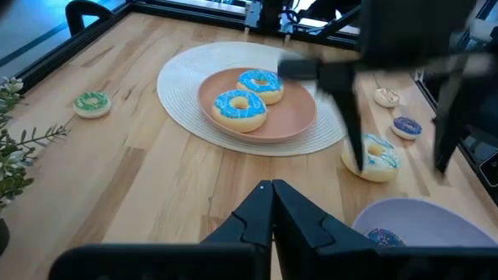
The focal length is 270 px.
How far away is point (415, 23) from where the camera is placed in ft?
0.472

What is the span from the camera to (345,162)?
15.39 inches

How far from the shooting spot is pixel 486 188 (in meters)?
0.405

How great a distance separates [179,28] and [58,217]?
0.541m

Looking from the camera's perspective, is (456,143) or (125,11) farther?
(125,11)

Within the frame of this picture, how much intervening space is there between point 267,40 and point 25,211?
604 millimetres

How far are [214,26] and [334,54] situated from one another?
1.052 ft

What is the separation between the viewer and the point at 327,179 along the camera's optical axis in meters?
0.377

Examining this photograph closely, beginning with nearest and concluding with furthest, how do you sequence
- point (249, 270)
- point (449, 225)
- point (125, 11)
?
point (249, 270) < point (449, 225) < point (125, 11)

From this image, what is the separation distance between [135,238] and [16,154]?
0.145 metres

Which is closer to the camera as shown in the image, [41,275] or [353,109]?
[353,109]

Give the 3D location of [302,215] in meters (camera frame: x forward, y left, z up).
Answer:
(0.074, -0.014, -0.020)

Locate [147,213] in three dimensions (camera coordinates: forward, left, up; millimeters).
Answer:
(300, 113, -82)

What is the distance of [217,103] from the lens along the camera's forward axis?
1.345ft

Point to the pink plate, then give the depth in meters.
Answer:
(302,118), 0.448 meters

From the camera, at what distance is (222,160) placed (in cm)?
37.5

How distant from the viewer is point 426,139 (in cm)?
47.9

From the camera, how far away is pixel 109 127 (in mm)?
391
